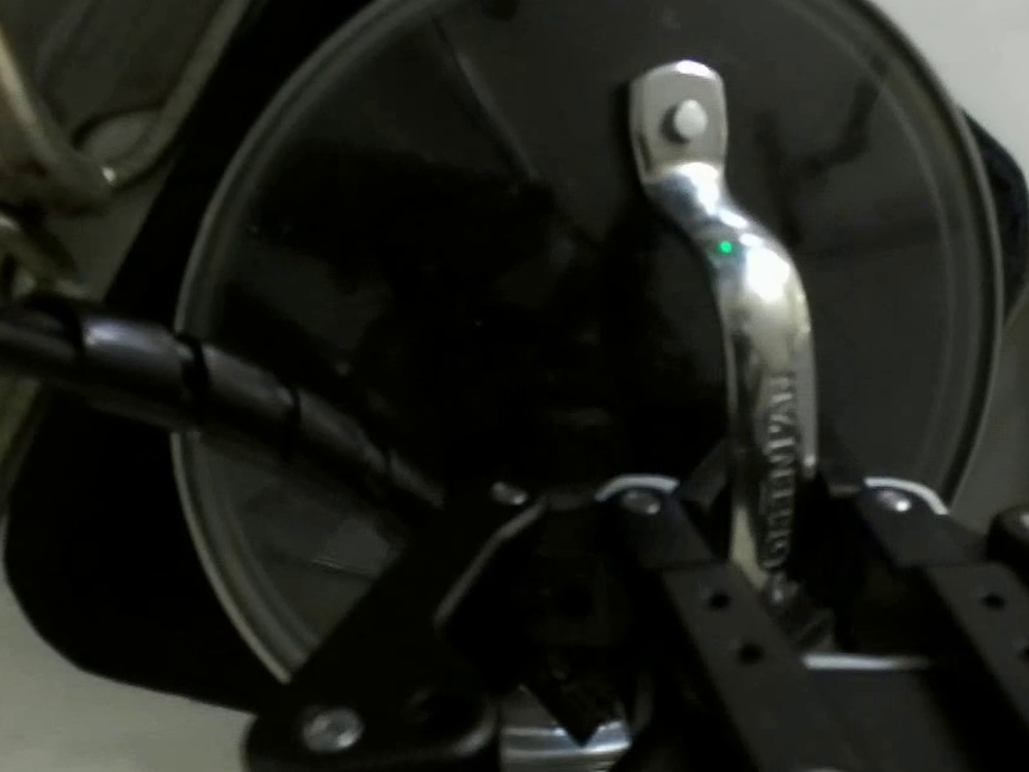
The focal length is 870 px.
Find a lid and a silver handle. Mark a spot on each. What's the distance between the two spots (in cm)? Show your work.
Lid: pixel (444, 265), depth ≈ 15.1 cm
Silver handle: pixel (677, 112), depth ≈ 14.1 cm
Offset across the image ≈ 4.6 cm
Depth offset = 15.1 - 14.1 = 1.0 cm
Straight-line distance = sqrt(offset across the image^2 + depth offset^2) = sqrt(4.6^2 + 1.0^2) = 4.7 cm
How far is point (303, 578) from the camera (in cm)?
15.3
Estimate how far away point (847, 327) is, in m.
0.186
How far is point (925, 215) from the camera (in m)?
0.184
